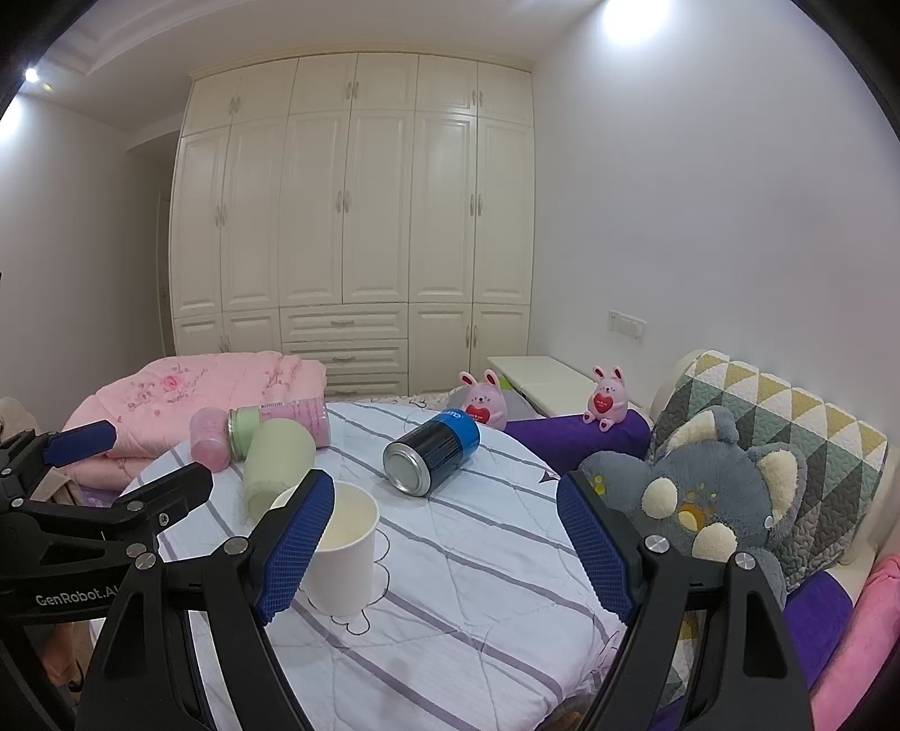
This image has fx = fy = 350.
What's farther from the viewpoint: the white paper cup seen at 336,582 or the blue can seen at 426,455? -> Comparing the white paper cup seen at 336,582 with the blue can seen at 426,455, the object at greater depth is the blue can.
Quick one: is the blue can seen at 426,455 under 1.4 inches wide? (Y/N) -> N
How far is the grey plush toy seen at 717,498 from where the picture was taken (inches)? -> The camera sees the grey plush toy seen at 717,498 at a depth of 19.0 inches.
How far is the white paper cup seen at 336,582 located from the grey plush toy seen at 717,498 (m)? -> The actual distance between the white paper cup seen at 336,582 and the grey plush toy seen at 717,498 is close to 0.666 metres.
